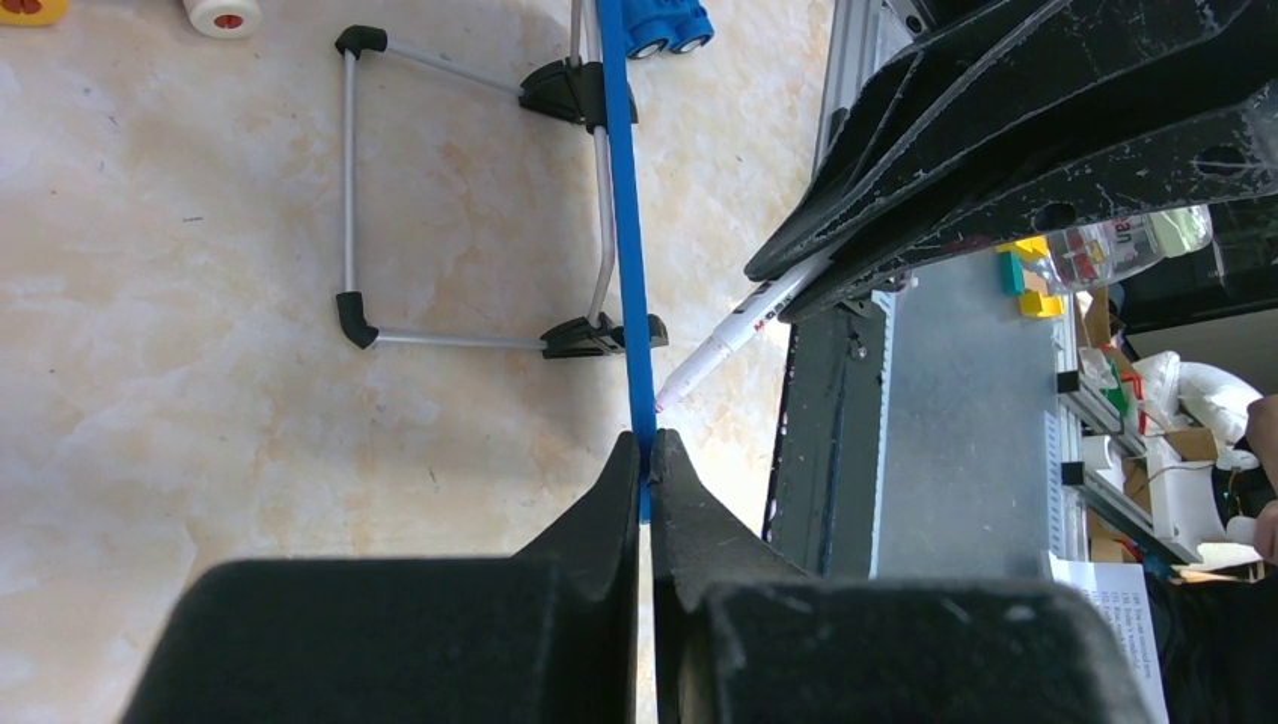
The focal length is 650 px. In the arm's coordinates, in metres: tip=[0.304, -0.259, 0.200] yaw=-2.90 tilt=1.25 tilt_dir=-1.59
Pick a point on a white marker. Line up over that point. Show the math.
White marker: pixel (773, 294)
Going straight down, the gripper lands at: (398, 500)
Error right in the picture ≈ 0.051 m
Error up in the picture ≈ 0.052 m
Picture right, in the arm's axes = (cos(yaw), sin(yaw)) = (cos(-2.90), sin(-2.90)) = (-0.971, -0.239)
Picture up, in the arm's axes = (-sin(yaw), cos(yaw)) = (0.239, -0.971)
Move = error right × picture right + error up × picture up = 0.051 × (-0.971, -0.239) + 0.052 × (0.239, -0.971) = (-0.037, -0.063) m
New position = tip + move = (0.304, -0.259) + (-0.037, -0.063) = (0.267, -0.322) m
Distance to move = √((-0.037)² + (-0.063)²) = 0.073 m
Lined up before moving (within 0.02 m)? 0.073 ≥ 0.02, so no
